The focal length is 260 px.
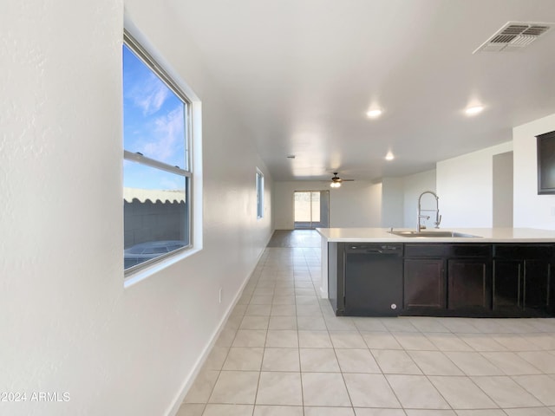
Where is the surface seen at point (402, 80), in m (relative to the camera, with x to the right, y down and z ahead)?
(1.12, -1.14, 2.37)

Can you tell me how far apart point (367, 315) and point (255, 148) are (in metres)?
3.52

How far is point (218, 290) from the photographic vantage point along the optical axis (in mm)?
2539

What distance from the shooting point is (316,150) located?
5.40 meters

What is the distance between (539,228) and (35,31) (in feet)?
16.2

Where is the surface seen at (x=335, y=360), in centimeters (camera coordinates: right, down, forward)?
(46, 121, 211)

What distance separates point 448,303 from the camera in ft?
9.37

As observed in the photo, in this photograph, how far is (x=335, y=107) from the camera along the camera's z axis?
3.04 m

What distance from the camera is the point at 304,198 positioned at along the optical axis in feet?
41.5

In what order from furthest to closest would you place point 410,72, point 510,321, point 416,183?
1. point 416,183
2. point 510,321
3. point 410,72

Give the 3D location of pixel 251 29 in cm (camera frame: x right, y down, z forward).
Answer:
(-16, -114, 169)

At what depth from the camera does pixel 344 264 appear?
9.40 ft

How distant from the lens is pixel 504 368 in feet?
6.59

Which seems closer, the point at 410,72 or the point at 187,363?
the point at 187,363

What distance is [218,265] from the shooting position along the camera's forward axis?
8.38 ft

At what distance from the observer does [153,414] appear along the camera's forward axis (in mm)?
1354

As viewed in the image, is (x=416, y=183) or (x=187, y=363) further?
(x=416, y=183)

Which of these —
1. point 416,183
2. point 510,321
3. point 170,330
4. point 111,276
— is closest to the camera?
point 111,276

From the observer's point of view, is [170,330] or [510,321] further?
[510,321]

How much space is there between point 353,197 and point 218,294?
34.2 feet

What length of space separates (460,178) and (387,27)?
574cm

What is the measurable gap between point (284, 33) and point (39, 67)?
4.69ft

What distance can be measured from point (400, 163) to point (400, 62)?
5707 mm
